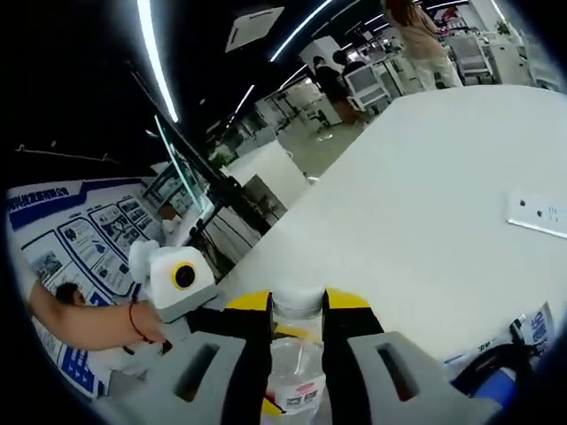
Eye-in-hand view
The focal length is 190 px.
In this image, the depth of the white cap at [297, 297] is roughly 0.10 m.
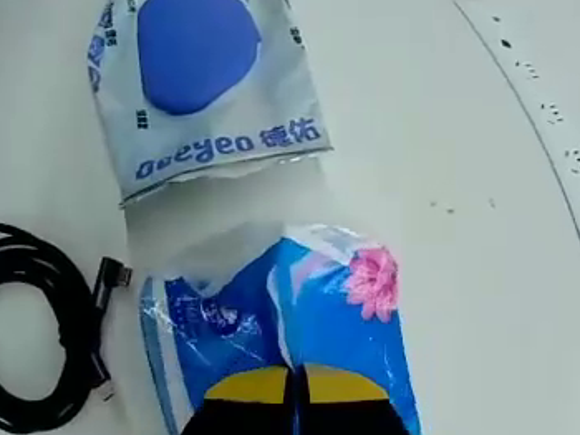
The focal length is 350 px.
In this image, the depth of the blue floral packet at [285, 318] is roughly 0.11 m.
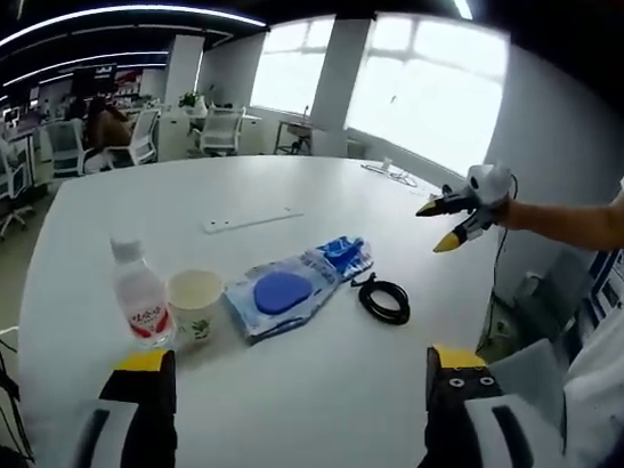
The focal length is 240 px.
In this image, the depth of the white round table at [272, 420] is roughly 0.21 m.
